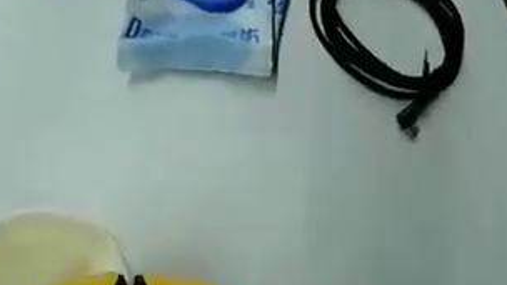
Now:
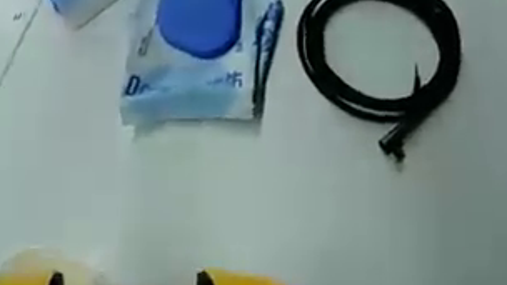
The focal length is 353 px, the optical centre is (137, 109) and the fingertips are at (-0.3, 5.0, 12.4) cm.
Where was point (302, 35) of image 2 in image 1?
[316, 4]
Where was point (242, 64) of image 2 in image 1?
[257, 21]
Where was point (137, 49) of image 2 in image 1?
out of view
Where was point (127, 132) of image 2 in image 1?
[121, 79]
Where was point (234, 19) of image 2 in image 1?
out of view
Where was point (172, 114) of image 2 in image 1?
[177, 63]
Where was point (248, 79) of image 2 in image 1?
[264, 36]
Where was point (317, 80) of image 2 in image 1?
[332, 49]
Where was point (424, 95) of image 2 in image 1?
[434, 79]
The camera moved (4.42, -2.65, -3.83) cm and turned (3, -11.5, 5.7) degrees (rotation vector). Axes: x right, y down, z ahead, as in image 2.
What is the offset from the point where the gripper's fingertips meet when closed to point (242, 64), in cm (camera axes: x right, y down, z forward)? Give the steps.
Same point in image 1: (257, 21)
Lens distortion: small
With the camera's turn undone = (257, 21) rotated by (-3, 11.5, -5.7) degrees = (331, 17)
Disparity in x = 331 − 242 = 89 px
Pixels from centre = 331 − 137 = 194 px
Depth = (focal length × move right − pixels from centre × move ahead) / disparity = (353 × 4.42 − 194 × (-3.83)) / 89 = (1560.26 − (-743.02)) / 89 = 2303.28 / 89 = 25.9 cm
Right of the camera ≈ 8.0 cm
Down from the camera ≈ -3.4 cm
Offset = (right, down, depth) − fingertips = (8.0, -3.4, 25.9) − (-0.3, 5.0, 12.4) = (8.3, -8.4, 13.5) cm
Between the fingers? no
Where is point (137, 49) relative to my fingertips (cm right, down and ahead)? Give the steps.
Same point in image 1: out of view, so can't triangulate
Estimated depth ≈ 29.3 cm
Right of the camera = (x − centre x) × depth / focal length = (137 − 137) × 29.3 / 353 = 0.0 cm
Down from the camera = (y − centre y) × depth / focal length = (49 − 109) × 29.3 / 353 = -5.0 cm
Offset = (right, down, depth) − fingertips = (0.0, -5.0, 29.3) − (-0.3, 5.0, 12.4) = (0.3, -10.0, 16.9) cm
Between the fingers? no
